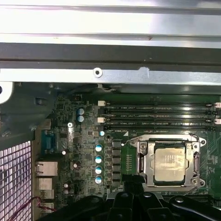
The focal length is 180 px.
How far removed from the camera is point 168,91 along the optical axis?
22.3 cm

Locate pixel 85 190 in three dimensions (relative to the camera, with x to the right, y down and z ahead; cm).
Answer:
(-3.3, 10.7, 24.4)

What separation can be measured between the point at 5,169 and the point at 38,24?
0.206m

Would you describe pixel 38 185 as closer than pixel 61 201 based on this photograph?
Yes

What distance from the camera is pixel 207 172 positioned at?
0.240m

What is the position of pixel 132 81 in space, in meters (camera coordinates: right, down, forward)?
(0.011, -0.015, 0.092)

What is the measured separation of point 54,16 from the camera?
0.881ft

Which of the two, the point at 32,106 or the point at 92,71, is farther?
the point at 32,106

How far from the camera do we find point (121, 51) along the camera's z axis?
0.090 metres

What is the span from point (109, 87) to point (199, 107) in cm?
12.4

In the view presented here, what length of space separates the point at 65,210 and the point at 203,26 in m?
0.293

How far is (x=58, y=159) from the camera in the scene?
8.73 inches

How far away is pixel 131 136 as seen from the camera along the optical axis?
0.794 feet

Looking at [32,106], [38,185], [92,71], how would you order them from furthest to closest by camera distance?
[38,185]
[32,106]
[92,71]

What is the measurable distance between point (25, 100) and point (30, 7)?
197mm

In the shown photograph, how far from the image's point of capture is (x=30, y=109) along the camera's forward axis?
0.148 meters

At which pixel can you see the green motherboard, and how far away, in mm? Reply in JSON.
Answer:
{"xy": [87, 138], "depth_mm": 244}

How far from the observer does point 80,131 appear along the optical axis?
0.801ft
